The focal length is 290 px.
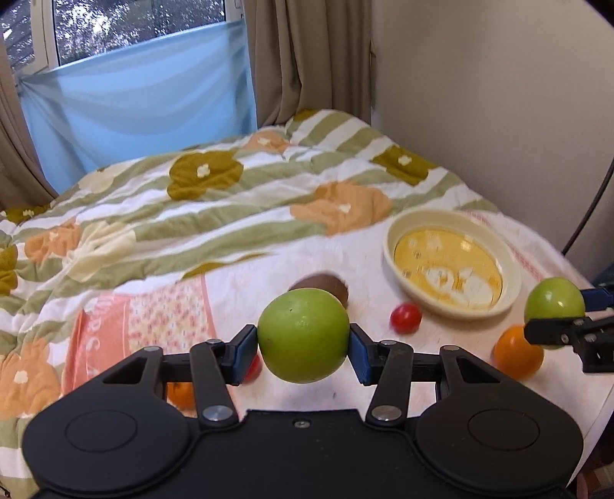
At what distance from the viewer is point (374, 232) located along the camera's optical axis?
419 millimetres

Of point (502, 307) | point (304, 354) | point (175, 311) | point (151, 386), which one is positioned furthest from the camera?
point (175, 311)

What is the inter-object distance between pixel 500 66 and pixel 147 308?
1.192m

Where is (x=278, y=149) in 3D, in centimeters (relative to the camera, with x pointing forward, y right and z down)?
(104.6, -9.2, -45.5)

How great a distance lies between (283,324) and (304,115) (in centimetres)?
121.3

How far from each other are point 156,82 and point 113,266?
960 millimetres

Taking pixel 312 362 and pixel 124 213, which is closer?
pixel 312 362

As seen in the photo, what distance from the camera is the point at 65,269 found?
0.611 metres

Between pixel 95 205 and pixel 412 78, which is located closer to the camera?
pixel 95 205

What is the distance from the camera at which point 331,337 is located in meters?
0.139

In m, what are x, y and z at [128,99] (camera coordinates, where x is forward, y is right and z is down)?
(0.993, -0.817, -0.784)

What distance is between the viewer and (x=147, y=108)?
3.498ft

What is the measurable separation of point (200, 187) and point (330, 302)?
79.8cm

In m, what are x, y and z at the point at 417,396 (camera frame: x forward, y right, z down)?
(0.239, 0.110, 0.125)

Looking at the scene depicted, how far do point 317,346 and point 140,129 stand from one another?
1438 millimetres

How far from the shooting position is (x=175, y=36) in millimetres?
903

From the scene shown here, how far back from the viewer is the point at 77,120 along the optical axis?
2.984 feet

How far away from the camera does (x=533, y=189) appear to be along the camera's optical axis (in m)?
0.733

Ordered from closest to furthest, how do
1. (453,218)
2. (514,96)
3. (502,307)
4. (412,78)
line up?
1. (502,307)
2. (453,218)
3. (514,96)
4. (412,78)

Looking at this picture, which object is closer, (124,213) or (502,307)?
(502,307)

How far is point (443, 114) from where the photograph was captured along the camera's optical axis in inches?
38.51

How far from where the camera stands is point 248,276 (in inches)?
14.13

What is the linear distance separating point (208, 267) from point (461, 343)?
534 mm
